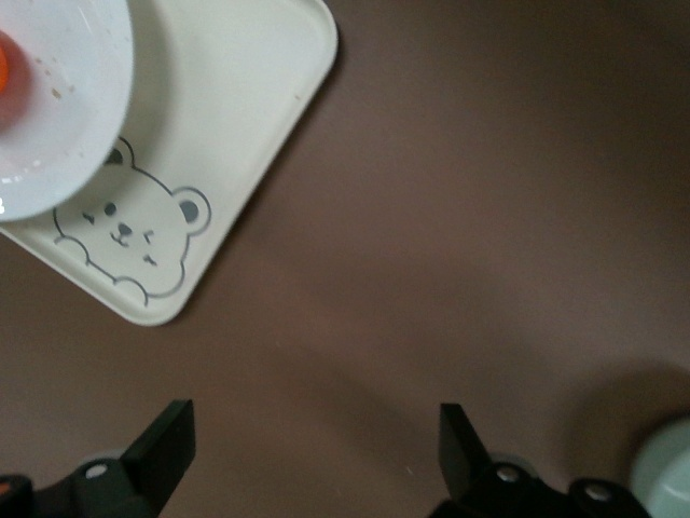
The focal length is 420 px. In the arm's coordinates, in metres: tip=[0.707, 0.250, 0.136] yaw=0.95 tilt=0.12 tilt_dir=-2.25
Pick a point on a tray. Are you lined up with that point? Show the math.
Tray: at (229, 72)
Where the gripper would land: (355, 318)
Error right in the image ~ -0.086 m
Error up in the image ~ 0.178 m
Image right, in the arm's axes = (cos(yaw), sin(yaw)) = (cos(0.95), sin(0.95)) = (0.582, 0.813)
Image up, in the arm's axes = (-sin(yaw), cos(yaw)) = (-0.813, 0.582)
Move = error right * image right + error up * image up = -0.086 * (0.582, 0.813) + 0.178 * (-0.813, 0.582) = (-0.195, 0.034) m
Target = tip + move = (0.707, 0.250) + (-0.195, 0.034) = (0.512, 0.284) m
Length of the move = sqrt((-0.195)**2 + 0.034**2) = 0.198 m
Lined up (within 0.02 m)? 0.198 >= 0.02, so no
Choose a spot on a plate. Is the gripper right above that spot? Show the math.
Plate: at (68, 48)
Where the gripper would land: (355, 318)
Error right in the image ~ -0.195 m
Error up in the image ~ 0.196 m
Image right, in the arm's axes = (cos(yaw), sin(yaw)) = (cos(0.95), sin(0.95)) = (0.582, 0.813)
Image up, in the arm's axes = (-sin(yaw), cos(yaw)) = (-0.813, 0.582)
Move = error right * image right + error up * image up = -0.195 * (0.582, 0.813) + 0.196 * (-0.813, 0.582) = (-0.273, -0.044) m
Target = tip + move = (0.707, 0.250) + (-0.273, -0.044) = (0.434, 0.206) m
Length of the move = sqrt((-0.273)**2 + (-0.044)**2) = 0.277 m
Lined up (within 0.02 m)? 0.277 >= 0.02, so no
